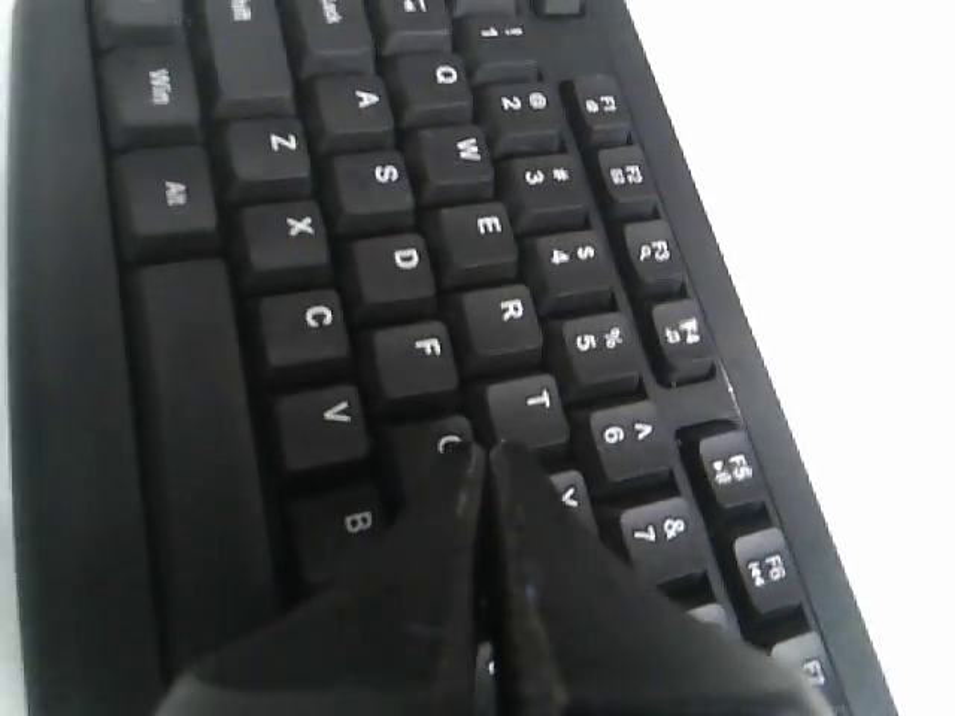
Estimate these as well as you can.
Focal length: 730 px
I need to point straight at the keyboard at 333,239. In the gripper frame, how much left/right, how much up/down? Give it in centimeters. Left by 2.9 centimeters / up by 3.9 centimeters.
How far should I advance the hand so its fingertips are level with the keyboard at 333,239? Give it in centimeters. 4.1 centimeters.
